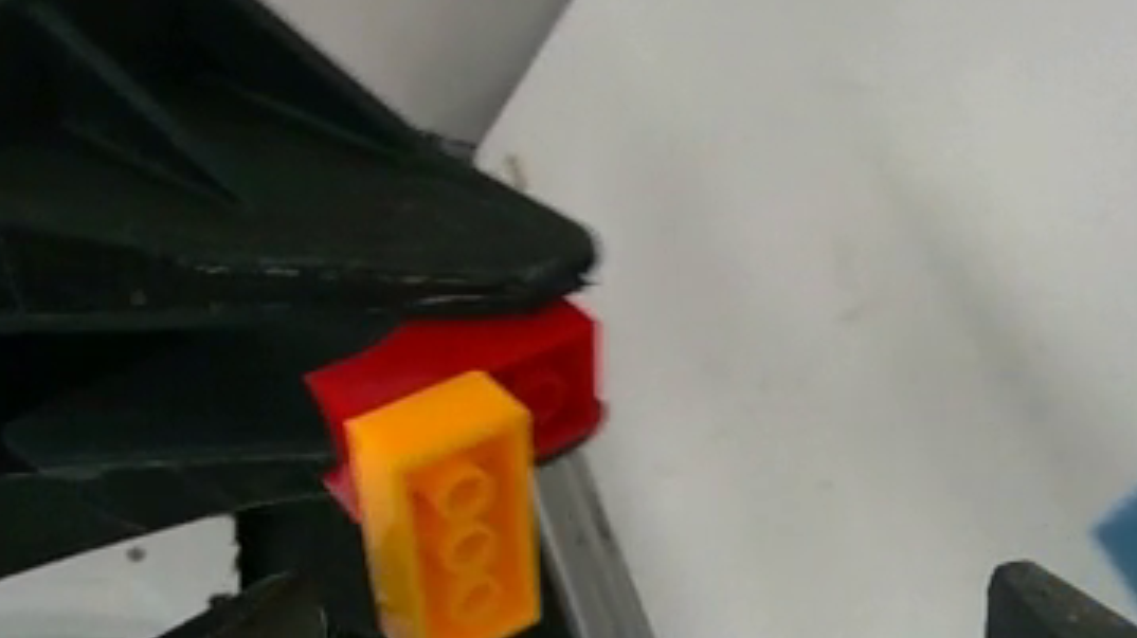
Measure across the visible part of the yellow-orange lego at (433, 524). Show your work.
Physical span ~ 1.8 cm
Edge pixels: (367, 536), (532, 508)
Span in the image = sqrt((532 - 367)**2 + (536 - 508)**2) = 167 px
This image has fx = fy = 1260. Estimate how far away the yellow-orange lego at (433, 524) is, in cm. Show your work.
Distance from the camera = focal length * physical span / span in the image = 1260 * 1.8 / 167 = 13.6 cm
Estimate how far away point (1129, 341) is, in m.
0.382
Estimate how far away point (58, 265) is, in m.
0.139
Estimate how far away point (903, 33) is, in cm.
47.1
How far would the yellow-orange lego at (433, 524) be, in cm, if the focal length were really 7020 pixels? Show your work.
Distance from the camera = focal length * physical span / span in the image = 7020 * 1.8 / 167 = 75.7 cm
